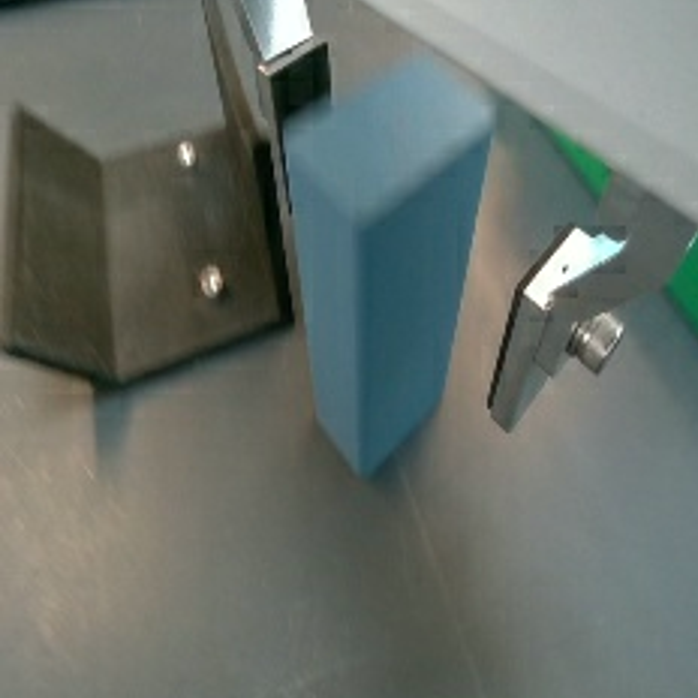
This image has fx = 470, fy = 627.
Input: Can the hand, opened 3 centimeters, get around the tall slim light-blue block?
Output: no
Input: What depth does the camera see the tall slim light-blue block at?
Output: roughly 11.0 centimeters
